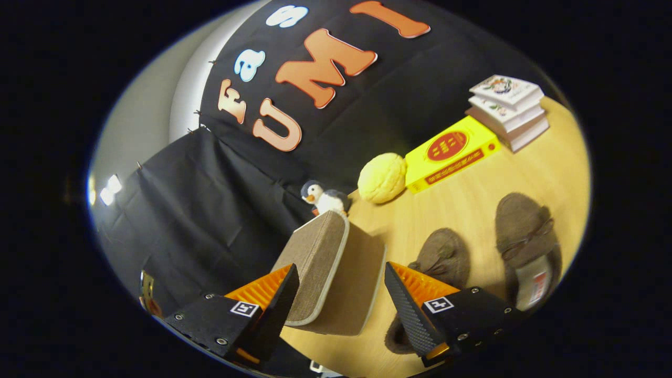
**Question:** Work out how far the small grey-and-white plush penguin seen at <323, 199> is from the red round emblem seen at <449, 152>. Use inches. Just the number.
**Answer:** 19.4

**Question:** Guess how far the beige fabric-covered storage box seen at <336, 275> is from the lens. Use inches. Just the number.
**Answer:** 10.0

**Question:** Depth order question: does the black cloth wall seen at <210, 210> come after the small grey-and-white plush penguin seen at <323, 199> going away from the camera? Write 1 for yes and 0 for no.
**Answer:** 1

**Question:** Checking: how far is the light wooden tabletop seen at <472, 205> from my camera right now (inches)? Just the number.
**Answer:** 10.3

**Question:** Report the depth value at the round yellow bun-shaped cushion seen at <382, 177>. Use inches. Just the number.
**Answer:** 18.4

